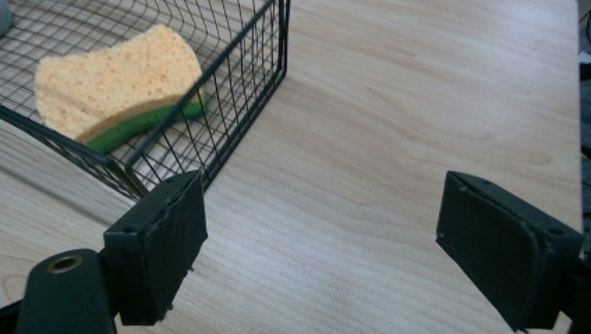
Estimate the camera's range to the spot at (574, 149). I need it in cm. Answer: 22.3cm, roughly.
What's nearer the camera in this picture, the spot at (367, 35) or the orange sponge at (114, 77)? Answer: That would be the orange sponge at (114, 77).
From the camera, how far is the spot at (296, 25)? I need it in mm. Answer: Looks like 274mm.
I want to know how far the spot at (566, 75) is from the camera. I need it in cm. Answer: I'd say 26.0cm.
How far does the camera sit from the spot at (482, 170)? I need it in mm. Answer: I'd say 210mm.
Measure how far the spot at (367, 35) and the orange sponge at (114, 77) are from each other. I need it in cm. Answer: Roughly 20.6cm.
